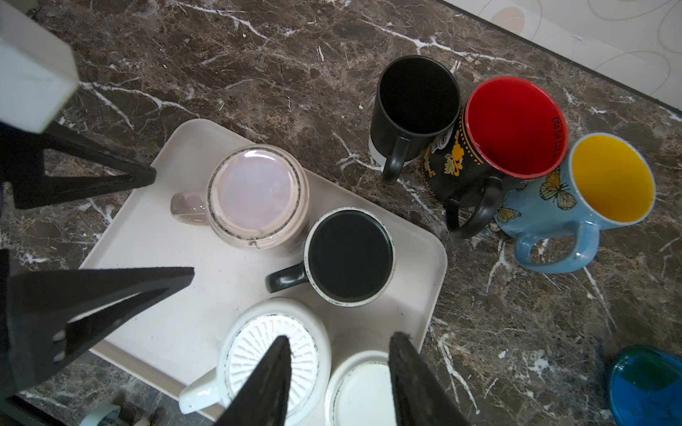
Rotate the picture 90 degrees clockwise. Does the black mug seen at (417, 89) end up below or above the blue butterfly mug seen at (597, 192)? -> above
If y increases upward from the bottom of the image, is the y of the black mug seen at (417, 89) minus the y of the blue butterfly mug seen at (597, 192) positive or negative? -> positive
If the arms must not cross, with one working from the image's left and the other from its right, which object goes to the left arm, the blue butterfly mug seen at (597, 192) or the black mug seen at (417, 89)? -> the black mug
If this photo were flipped upside down, would the blue butterfly mug seen at (597, 192) appear below the black mug seen at (417, 89)? -> no
